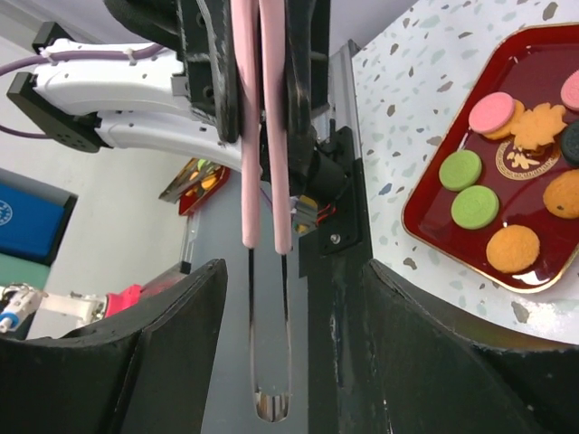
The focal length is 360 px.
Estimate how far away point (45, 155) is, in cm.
213.8
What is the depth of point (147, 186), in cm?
245.2
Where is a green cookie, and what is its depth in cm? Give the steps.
Position in the image: (461, 169)
Edges: (444, 186), (476, 154)
Apparent size = sqrt((476 - 444)**2 + (186 - 154)**2) = 45 px
Real size ~ 4.4 cm
Distance = focal length * real size / apparent size = 360 * 4.4 / 45 = 35.2 cm
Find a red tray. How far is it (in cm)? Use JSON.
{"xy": [529, 67], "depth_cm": 35.9}
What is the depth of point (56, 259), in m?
2.039
